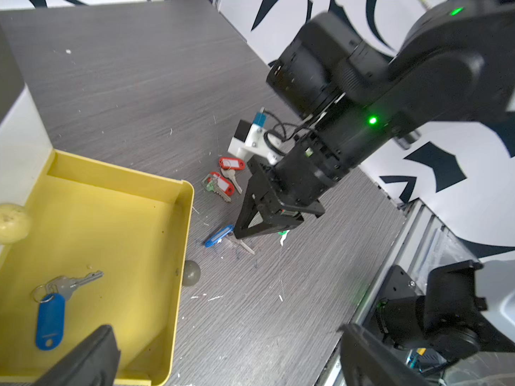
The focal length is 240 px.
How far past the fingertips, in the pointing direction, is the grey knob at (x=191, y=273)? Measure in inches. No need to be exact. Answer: 6 inches.
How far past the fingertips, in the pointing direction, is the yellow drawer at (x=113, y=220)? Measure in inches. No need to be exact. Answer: 8 inches.
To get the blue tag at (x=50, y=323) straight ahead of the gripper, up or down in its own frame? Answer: Down.
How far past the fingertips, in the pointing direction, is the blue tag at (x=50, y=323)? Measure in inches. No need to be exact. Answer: 4 inches.
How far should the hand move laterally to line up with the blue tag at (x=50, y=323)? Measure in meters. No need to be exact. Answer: 0.18 meters to the left.
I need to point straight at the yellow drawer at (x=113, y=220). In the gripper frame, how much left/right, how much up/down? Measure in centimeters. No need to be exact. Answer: 14 centimeters to the left and 7 centimeters down.
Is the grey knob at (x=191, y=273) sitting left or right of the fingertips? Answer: Left.
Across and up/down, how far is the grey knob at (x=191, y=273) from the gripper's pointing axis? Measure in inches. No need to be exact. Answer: 2 inches to the left and 4 inches down.
